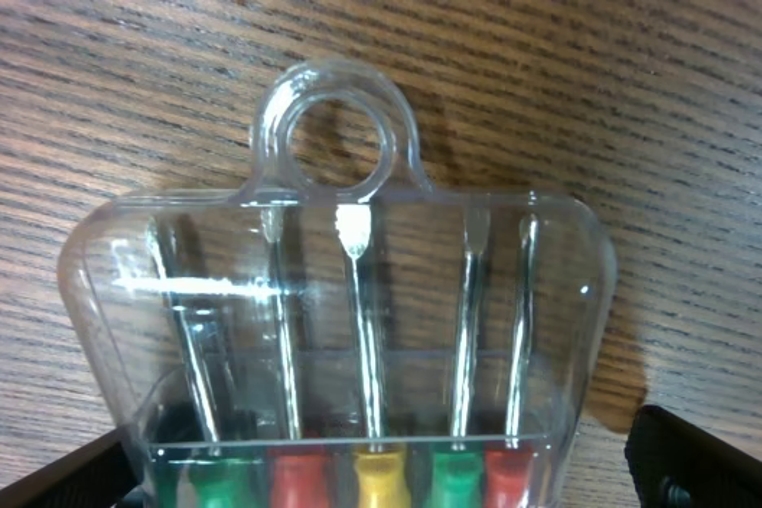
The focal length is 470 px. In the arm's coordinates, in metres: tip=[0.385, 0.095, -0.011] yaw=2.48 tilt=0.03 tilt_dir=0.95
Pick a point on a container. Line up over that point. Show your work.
Container: pixel (341, 334)
Going straight down, the gripper lands at: (408, 427)
Gap right in the image ~ -0.012 m
Gap up in the image ~ 0.024 m
Image right, in the arm's axes = (cos(yaw), sin(yaw)) = (cos(2.48), sin(2.48)) = (-0.789, 0.614)
Image up, in the arm's axes = (-sin(yaw), cos(yaw)) = (-0.614, -0.789)
Move = gap right * image right + gap up * image up = -0.012 * (-0.789, 0.614) + 0.024 * (-0.614, -0.789) = (-0.005, -0.026) m
Goal = tip + move = (0.385, 0.095) + (-0.005, -0.026) = (0.380, 0.069) m
Distance to move = sqrt((-0.005)**2 + (-0.026)**2) = 0.026 m
Lined up before the move (within 0.02 m)? 0.026 >= 0.02, so no
